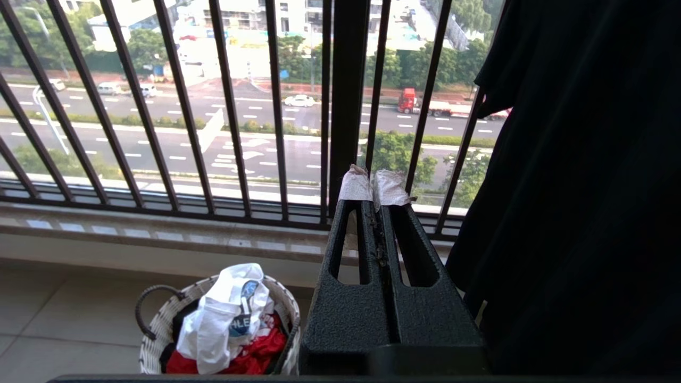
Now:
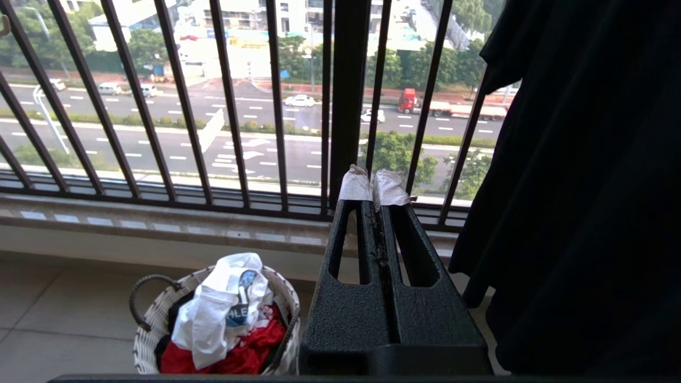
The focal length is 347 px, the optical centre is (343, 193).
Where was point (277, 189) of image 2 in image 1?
[278, 198]
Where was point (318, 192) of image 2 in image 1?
[317, 201]
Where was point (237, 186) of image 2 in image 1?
[238, 195]
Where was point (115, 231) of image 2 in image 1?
[119, 240]
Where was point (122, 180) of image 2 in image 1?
[126, 189]
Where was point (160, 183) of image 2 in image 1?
[163, 192]
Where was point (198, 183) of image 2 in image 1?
[200, 191]
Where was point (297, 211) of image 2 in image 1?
[297, 220]
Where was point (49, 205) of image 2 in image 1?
[55, 214]
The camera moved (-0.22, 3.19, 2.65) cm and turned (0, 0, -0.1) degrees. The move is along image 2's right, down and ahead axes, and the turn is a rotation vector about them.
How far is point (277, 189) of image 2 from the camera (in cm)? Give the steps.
Match in image 1: (278, 198)
Lens distortion: small
Corrected for the turn = (278, 198) rotated by (0, 0, 0.1) degrees = (278, 198)
Parallax in y = 198 - 189 = 9 px, too small to triangulate
Depth by eye ~ 115.4 cm
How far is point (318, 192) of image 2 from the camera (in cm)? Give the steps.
Match in image 1: (317, 201)
Lens distortion: small
Corrected for the turn = (317, 201) rotated by (0, 0, 0.1) degrees = (317, 201)
Parallax in y = 201 - 192 = 9 px, too small to triangulate
Depth by eye ~ 116.5 cm
